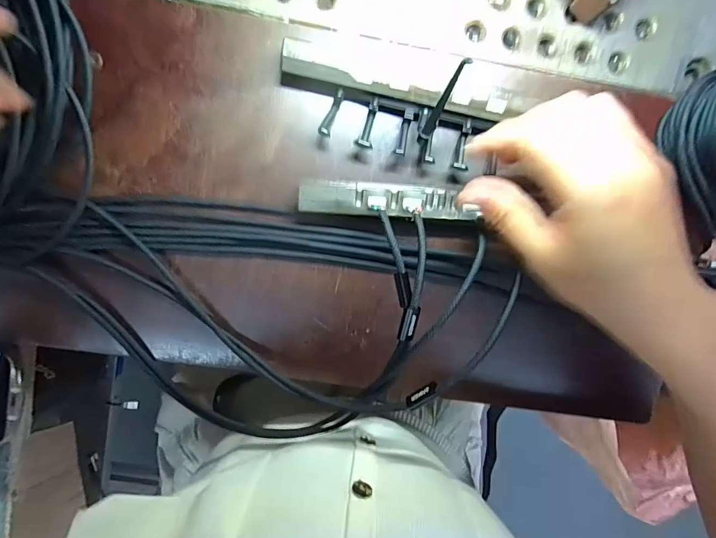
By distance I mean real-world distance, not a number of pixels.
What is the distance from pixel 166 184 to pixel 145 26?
94mm

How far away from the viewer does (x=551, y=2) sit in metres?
0.261

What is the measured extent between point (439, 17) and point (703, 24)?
0.569 feet

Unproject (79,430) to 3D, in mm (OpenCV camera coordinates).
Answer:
(-447, 259, 630)

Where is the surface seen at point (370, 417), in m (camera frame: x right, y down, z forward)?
(0.010, 0.117, 0.314)

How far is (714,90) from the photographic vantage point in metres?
0.243

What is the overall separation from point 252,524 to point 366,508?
60 millimetres

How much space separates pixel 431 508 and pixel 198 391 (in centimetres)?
31.1

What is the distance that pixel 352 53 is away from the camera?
0.804 ft

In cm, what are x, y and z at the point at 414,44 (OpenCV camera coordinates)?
(3.6, -14.2, 25.9)

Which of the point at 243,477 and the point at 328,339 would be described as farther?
the point at 328,339

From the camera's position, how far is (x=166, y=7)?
245mm

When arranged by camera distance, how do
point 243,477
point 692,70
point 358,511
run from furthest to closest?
point 692,70 → point 243,477 → point 358,511

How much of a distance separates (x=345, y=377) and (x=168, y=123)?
0.672 feet

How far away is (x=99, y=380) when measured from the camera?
0.646 metres

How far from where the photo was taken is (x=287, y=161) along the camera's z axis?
26.2cm

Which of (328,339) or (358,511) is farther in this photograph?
(328,339)

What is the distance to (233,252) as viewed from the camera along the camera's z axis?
10.65 inches

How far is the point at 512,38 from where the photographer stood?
0.866 ft

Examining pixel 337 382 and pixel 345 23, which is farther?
pixel 337 382

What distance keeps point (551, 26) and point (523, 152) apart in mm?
126

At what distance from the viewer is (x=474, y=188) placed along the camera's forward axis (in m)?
0.211

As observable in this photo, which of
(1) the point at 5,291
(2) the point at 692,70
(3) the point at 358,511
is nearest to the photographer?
(3) the point at 358,511
